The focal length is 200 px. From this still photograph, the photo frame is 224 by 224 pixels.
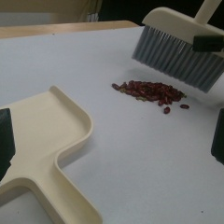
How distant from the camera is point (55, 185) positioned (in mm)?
180

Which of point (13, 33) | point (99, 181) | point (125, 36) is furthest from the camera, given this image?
point (125, 36)

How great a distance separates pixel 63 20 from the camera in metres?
1.66

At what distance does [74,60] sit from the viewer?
1.230ft

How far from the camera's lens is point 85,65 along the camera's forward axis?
370 mm

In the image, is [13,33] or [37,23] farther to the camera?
[37,23]

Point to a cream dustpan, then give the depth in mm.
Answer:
(47, 121), 236 mm

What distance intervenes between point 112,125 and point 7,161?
19.3 cm

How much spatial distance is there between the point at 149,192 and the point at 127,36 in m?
0.46

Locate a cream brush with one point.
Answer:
(179, 49)

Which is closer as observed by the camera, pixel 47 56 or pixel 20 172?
pixel 20 172

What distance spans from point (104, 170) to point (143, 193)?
0.04 metres

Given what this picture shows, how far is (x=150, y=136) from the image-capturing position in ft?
0.89

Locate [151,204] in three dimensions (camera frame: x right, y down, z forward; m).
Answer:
(0.037, 0.089, 0.198)

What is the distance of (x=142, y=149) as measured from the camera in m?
0.25

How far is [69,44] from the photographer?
422 mm

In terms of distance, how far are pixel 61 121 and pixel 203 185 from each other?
0.18 meters

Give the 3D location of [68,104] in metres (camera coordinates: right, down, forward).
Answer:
(-0.056, -0.010, 0.255)

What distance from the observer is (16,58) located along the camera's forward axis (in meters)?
0.32
